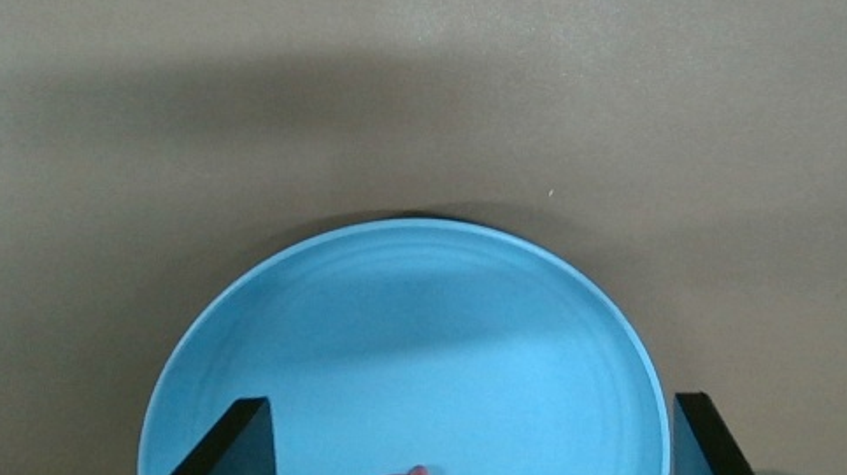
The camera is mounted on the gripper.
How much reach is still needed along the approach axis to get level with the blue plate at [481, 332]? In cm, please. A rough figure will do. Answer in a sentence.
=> To be level with the blue plate at [481, 332], the gripper must still advance 10 cm.
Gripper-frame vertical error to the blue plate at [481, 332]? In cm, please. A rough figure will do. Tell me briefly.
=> Move 2 cm down.
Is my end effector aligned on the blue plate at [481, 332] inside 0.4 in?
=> no
